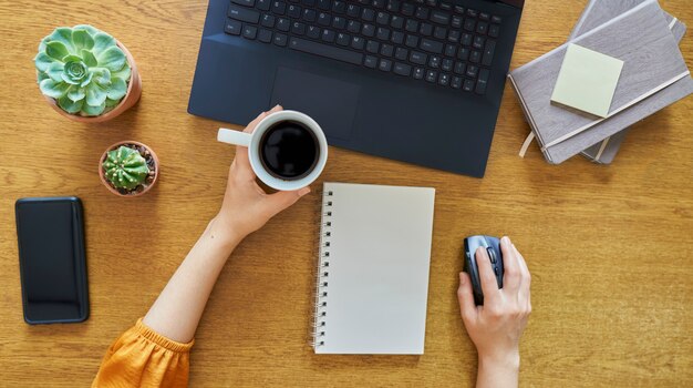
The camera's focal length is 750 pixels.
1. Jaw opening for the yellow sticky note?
2.9 inches
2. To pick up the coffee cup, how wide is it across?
3.4 inches
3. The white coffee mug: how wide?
3.2 inches
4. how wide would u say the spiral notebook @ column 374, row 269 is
5.3 inches
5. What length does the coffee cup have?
4.8 inches
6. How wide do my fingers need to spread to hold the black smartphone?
3.1 inches
